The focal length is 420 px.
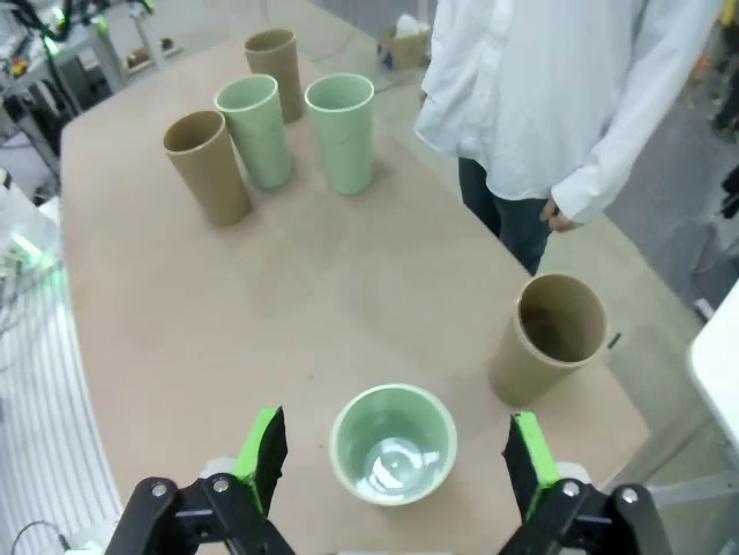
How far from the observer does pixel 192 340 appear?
510 millimetres

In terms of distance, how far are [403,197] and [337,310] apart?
0.204 metres

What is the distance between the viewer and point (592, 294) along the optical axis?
32.9cm

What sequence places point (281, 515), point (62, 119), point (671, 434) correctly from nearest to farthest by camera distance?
point (281, 515) → point (671, 434) → point (62, 119)

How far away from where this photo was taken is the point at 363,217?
1.930ft

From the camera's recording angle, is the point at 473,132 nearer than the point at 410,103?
Yes

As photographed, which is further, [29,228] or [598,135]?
[29,228]

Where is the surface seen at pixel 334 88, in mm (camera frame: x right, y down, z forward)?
(-48, -275, 515)

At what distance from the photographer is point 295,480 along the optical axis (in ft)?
1.387

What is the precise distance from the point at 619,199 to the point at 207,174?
6.299ft

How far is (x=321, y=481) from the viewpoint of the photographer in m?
0.421

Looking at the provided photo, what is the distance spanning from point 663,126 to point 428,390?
264.4 centimetres

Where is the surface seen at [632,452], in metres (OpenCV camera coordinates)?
(0.316, 0.193, 0.404)

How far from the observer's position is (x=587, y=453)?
412 mm

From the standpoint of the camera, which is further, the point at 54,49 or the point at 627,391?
the point at 54,49

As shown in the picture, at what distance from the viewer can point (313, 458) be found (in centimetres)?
43.4

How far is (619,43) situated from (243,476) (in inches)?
25.11

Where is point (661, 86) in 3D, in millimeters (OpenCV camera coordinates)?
(411, -291, 431)

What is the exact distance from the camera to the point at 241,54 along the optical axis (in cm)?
85.7

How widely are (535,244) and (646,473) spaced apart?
38.71 inches

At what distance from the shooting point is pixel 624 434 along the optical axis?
1.367 feet

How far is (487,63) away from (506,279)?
357 millimetres

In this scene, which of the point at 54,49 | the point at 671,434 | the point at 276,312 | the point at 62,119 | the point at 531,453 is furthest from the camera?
the point at 62,119
